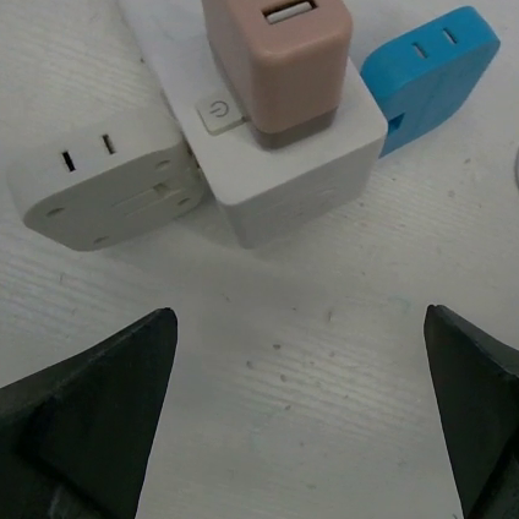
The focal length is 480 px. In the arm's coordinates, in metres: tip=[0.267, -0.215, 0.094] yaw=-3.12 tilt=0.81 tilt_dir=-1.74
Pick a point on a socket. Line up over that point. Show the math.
Socket: at (289, 158)
Where the gripper would land: (274, 284)
Error right in the image ~ -0.004 m
Error up in the image ~ 0.049 m
Image right, in the arm's axes = (cos(yaw), sin(yaw)) = (cos(-3.12), sin(-3.12)) = (-1.000, -0.022)
Image up, in the arm's axes = (-sin(yaw), cos(yaw)) = (0.022, -1.000)
Move = error right * image right + error up * image up = -0.004 * (-1.000, -0.022) + 0.049 * (0.022, -1.000) = (0.005, -0.049) m
New position = tip + move = (0.267, -0.215) + (0.005, -0.049) = (0.272, -0.264) m
Length of the move = sqrt(0.005**2 + (-0.049)**2) = 0.049 m
Lined up to begin with (within 0.02 m)? 0.049 >= 0.02, so no
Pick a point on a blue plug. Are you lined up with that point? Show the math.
Blue plug: at (432, 66)
Where the gripper would land: (274, 284)
Error right in the image ~ 0.045 m
Error up in the image ~ 0.082 m
Image right, in the arm's axes = (cos(yaw), sin(yaw)) = (cos(-3.12), sin(-3.12)) = (-1.000, -0.022)
Image up, in the arm's axes = (-sin(yaw), cos(yaw)) = (0.022, -1.000)
Move = error right * image right + error up * image up = 0.045 * (-1.000, -0.022) + 0.082 * (0.022, -1.000) = (-0.043, -0.083) m
New position = tip + move = (0.267, -0.215) + (-0.043, -0.083) = (0.224, -0.298) m
Length of the move = sqrt((-0.043)**2 + (-0.083)**2) = 0.093 m
Lined up (within 0.02 m)? 0.093 >= 0.02, so no
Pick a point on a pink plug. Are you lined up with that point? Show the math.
Pink plug: at (273, 36)
Where the gripper would land: (274, 284)
Error right in the image ~ -0.012 m
Error up in the image ~ 0.071 m
Image right, in the arm's axes = (cos(yaw), sin(yaw)) = (cos(-3.12), sin(-3.12)) = (-1.000, -0.022)
Image up, in the arm's axes = (-sin(yaw), cos(yaw)) = (0.022, -1.000)
Move = error right * image right + error up * image up = -0.012 * (-1.000, -0.022) + 0.071 * (0.022, -1.000) = (0.014, -0.071) m
New position = tip + move = (0.267, -0.215) + (0.014, -0.071) = (0.281, -0.286) m
Length of the move = sqrt(0.014**2 + (-0.071)**2) = 0.072 m
Lined up (within 0.02 m)? 0.072 >= 0.02, so no
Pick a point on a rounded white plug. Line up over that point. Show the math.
Rounded white plug: at (99, 176)
Where the gripper would land: (274, 284)
Error right in the image ~ -0.059 m
Error up in the image ~ 0.043 m
Image right, in the arm's axes = (cos(yaw), sin(yaw)) = (cos(-3.12), sin(-3.12)) = (-1.000, -0.022)
Image up, in the arm's axes = (-sin(yaw), cos(yaw)) = (0.022, -1.000)
Move = error right * image right + error up * image up = -0.059 * (-1.000, -0.022) + 0.043 * (0.022, -1.000) = (0.060, -0.042) m
New position = tip + move = (0.267, -0.215) + (0.060, -0.042) = (0.327, -0.257) m
Length of the move = sqrt(0.060**2 + (-0.042)**2) = 0.073 m
Lined up to begin with (within 0.02 m)? 0.073 >= 0.02, so no
